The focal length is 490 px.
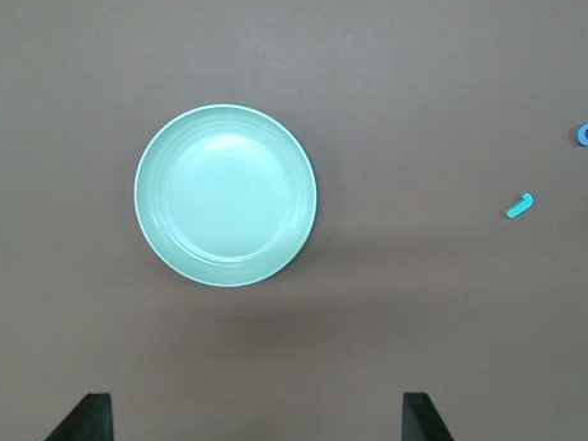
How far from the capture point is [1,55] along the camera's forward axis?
53.0 cm

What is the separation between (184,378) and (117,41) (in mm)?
392

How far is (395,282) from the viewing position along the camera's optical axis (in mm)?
567

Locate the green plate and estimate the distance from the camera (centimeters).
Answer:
[225,195], 54.6 centimeters

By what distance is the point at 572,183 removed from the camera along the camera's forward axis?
54.6 cm

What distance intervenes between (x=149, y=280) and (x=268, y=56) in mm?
286

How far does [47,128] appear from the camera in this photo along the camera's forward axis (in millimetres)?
543

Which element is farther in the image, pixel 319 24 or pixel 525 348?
pixel 525 348

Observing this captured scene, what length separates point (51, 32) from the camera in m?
0.526

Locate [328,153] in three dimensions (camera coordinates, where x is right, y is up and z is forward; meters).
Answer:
(0.038, 0.074, 0.544)

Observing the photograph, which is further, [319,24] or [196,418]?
[196,418]

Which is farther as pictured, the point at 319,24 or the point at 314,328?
the point at 314,328

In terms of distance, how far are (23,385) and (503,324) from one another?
0.580m

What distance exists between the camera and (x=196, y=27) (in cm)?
52.4

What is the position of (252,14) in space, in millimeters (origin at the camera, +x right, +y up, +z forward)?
(-45, 219, 521)

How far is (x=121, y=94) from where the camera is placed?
1.759ft

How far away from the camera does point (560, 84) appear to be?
0.529 metres
